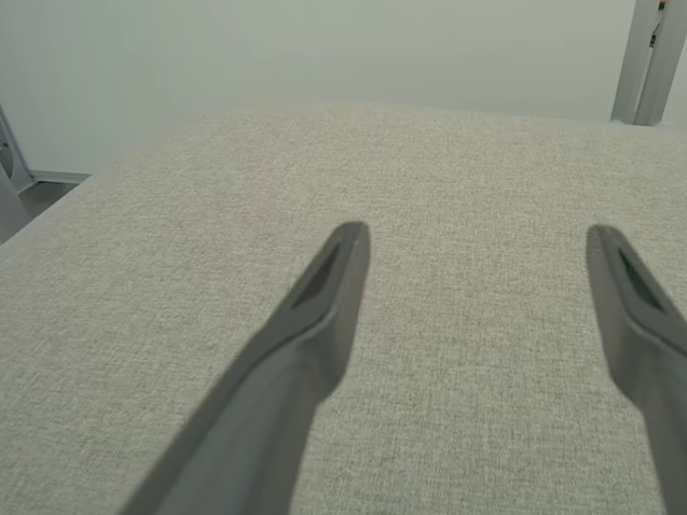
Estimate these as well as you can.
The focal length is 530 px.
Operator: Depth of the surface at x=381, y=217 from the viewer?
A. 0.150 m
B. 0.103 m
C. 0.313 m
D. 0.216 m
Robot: C. 0.313 m
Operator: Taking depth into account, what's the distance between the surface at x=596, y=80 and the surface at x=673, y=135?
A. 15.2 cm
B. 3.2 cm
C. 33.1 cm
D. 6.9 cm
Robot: C. 33.1 cm
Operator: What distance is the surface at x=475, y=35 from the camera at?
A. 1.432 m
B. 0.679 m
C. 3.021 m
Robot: B. 0.679 m
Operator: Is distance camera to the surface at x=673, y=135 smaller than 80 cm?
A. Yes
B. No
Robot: A. Yes
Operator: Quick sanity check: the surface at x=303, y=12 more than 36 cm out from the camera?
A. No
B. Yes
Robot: B. Yes
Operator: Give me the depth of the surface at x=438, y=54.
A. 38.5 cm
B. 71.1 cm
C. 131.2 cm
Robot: B. 71.1 cm
